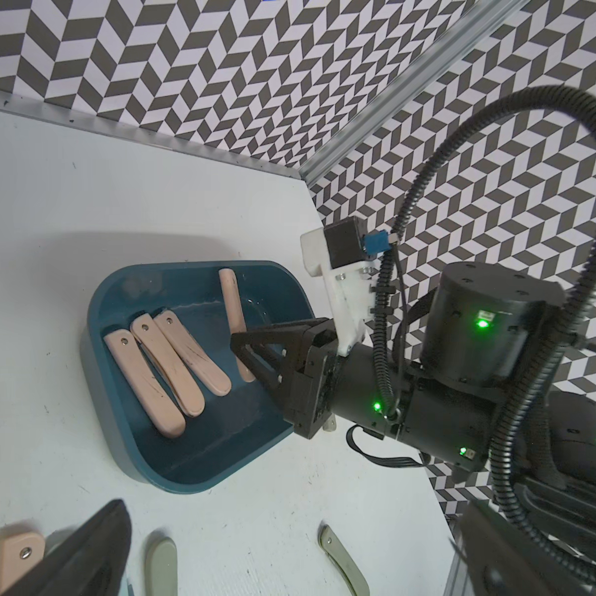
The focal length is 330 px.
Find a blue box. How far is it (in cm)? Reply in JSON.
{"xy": [240, 425], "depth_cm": 35.0}
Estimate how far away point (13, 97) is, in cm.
30.9
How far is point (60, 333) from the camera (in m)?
0.263
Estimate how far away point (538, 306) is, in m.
0.173
